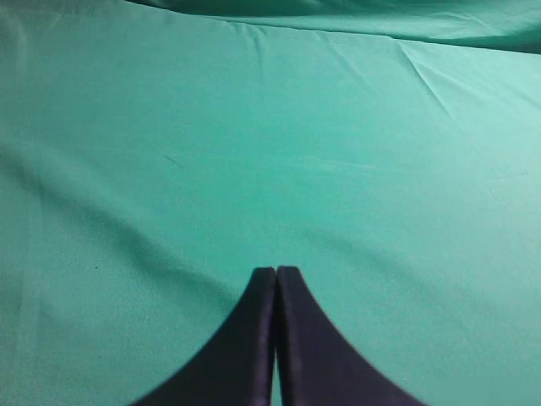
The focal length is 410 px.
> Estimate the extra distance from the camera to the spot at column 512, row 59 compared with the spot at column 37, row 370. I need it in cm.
Around 36.3 cm, I think.
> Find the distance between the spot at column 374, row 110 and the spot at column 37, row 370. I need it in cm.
Straight line: 37.4 cm.
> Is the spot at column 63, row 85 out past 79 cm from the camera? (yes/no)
no
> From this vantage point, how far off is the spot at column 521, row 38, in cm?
It's about 62.8 cm away.
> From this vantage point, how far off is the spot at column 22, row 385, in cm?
The camera is 22.4 cm from the spot at column 22, row 385.
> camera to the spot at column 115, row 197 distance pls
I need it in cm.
32.2 cm, roughly.
